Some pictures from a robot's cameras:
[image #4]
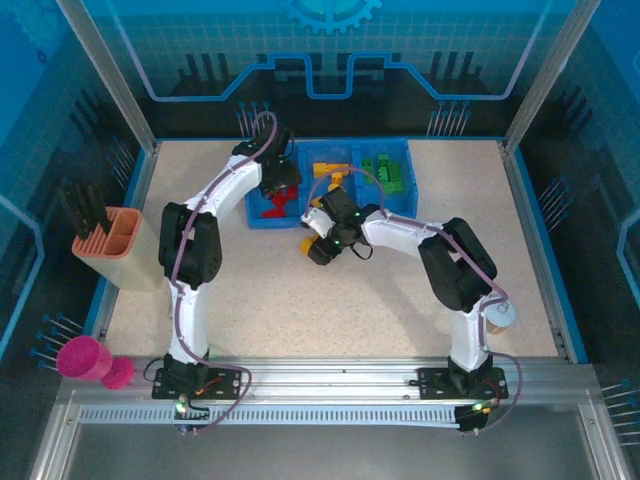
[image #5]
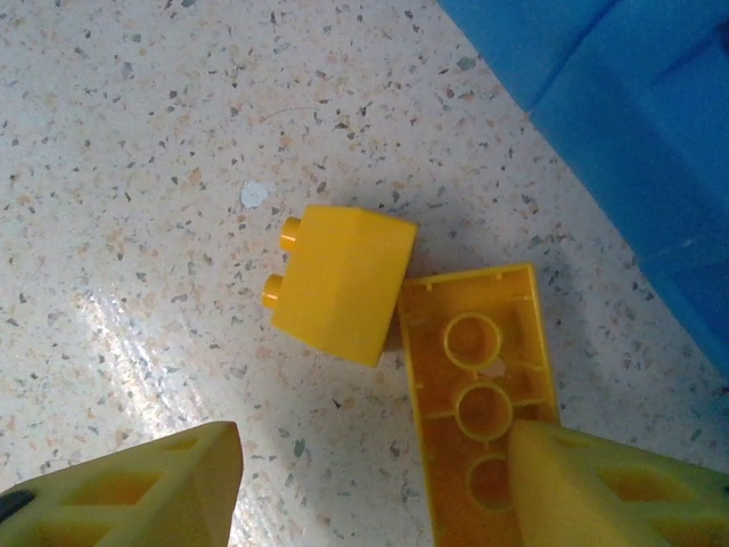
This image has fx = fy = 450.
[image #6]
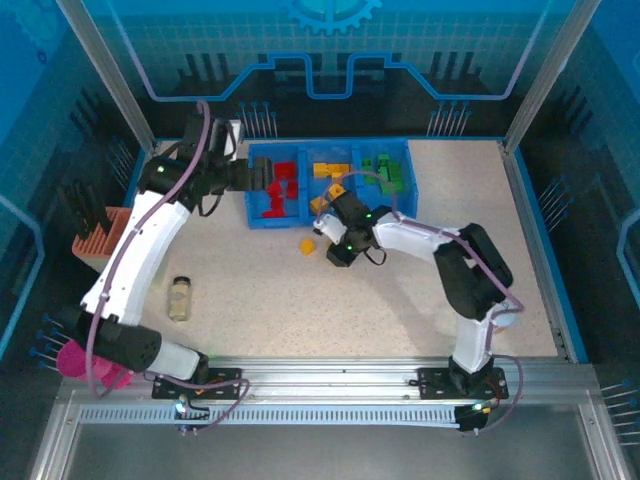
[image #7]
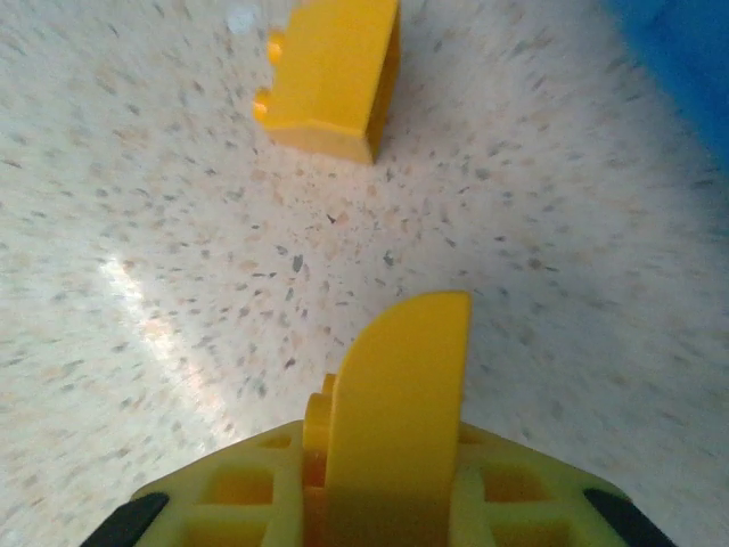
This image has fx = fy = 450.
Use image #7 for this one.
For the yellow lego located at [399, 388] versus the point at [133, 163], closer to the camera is the yellow lego located at [399, 388].
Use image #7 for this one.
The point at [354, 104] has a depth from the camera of 10 centimetres.
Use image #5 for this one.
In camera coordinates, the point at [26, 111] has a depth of 14 centimetres.
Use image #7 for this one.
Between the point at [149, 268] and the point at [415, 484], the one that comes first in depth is the point at [415, 484].
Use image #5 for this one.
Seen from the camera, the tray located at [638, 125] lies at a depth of 7 centimetres.
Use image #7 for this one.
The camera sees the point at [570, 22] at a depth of 12 centimetres.
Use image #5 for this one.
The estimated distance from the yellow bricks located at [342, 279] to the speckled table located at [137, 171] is 8 centimetres.
